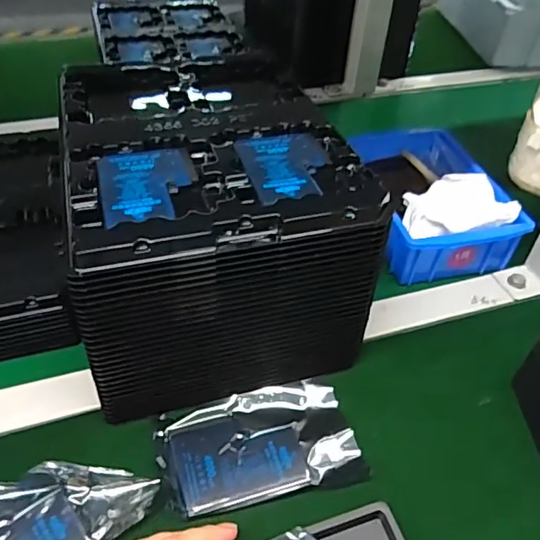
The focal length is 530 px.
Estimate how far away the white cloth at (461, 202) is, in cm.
55.1
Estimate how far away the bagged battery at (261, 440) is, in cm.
39.6
